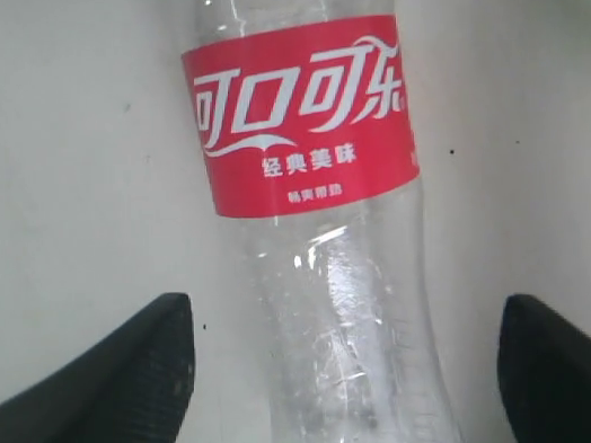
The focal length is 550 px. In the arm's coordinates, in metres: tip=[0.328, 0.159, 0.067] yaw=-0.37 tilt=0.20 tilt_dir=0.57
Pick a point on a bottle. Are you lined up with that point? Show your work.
Bottle: at (293, 67)
Spot straight below the gripper: (321, 232)
Gap right in the picture ≈ -0.013 m
Gap up in the picture ≈ 0.057 m
Picture right, in the arm's axes = (cos(yaw), sin(yaw)) = (cos(-0.37), sin(-0.37)) = (0.932, -0.362)
Picture up, in the arm's axes = (-sin(yaw), cos(yaw)) = (0.362, 0.932)
Move = gap right · picture right + gap up · picture up = -0.013 · (0.932, -0.362) + 0.057 · (0.362, 0.932) = (0.009, 0.058) m
Goal = tip + move = (0.328, 0.159) + (0.009, 0.058) = (0.337, 0.217) m
Length of the move = √(0.009² + 0.058²) = 0.059 m
Lined up (within 0.02 m)? 0.059 ≥ 0.02, so no
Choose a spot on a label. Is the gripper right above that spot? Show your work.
Label: at (300, 106)
Spot straight below the gripper: (321, 232)
Gap right in the picture ≈ -0.011 m
Gap up in the picture ≈ 0.047 m
Picture right, in the arm's axes = (cos(yaw), sin(yaw)) = (cos(-0.37), sin(-0.37)) = (0.932, -0.362)
Picture up, in the arm's axes = (-sin(yaw), cos(yaw)) = (0.362, 0.932)
Move = gap right · picture right + gap up · picture up = -0.011 · (0.932, -0.362) + 0.047 · (0.362, 0.932) = (0.007, 0.048) m
Goal = tip + move = (0.328, 0.159) + (0.007, 0.048) = (0.335, 0.207) m
Length of the move = √(0.007² + 0.048²) = 0.049 m
Lined up (within 0.02 m)? 0.049 ≥ 0.02, so no
